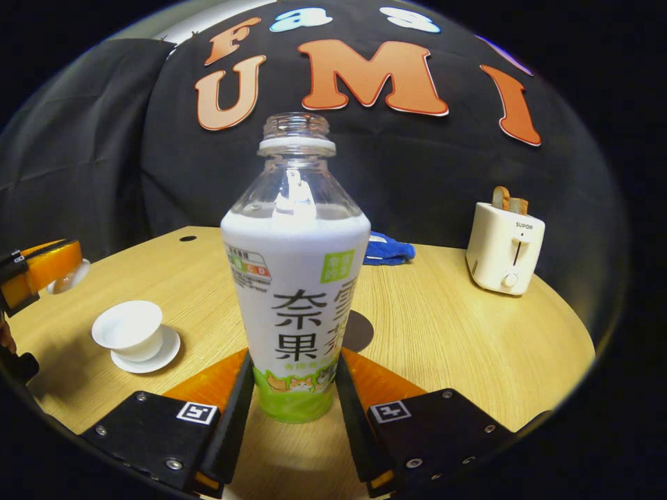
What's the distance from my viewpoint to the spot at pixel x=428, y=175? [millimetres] 453 millimetres
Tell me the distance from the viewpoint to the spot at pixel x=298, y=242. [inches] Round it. 3 inches
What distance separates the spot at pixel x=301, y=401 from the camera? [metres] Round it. 0.11 metres
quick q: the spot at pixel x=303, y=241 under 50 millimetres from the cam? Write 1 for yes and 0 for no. 0
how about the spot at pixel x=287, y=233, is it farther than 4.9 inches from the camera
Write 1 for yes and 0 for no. 0
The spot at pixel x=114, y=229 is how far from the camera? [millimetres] 513 millimetres
